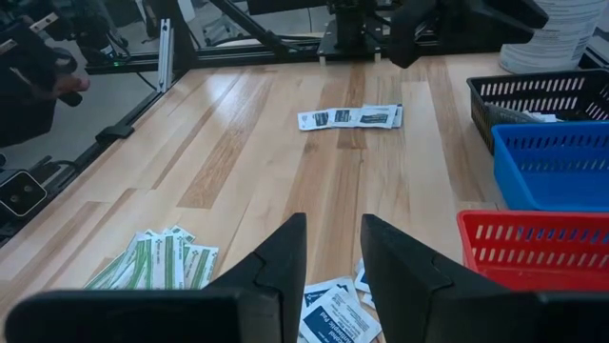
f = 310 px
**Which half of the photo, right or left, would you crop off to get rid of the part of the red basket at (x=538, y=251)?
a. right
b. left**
a

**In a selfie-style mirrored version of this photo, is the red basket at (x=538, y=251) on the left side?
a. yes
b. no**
a

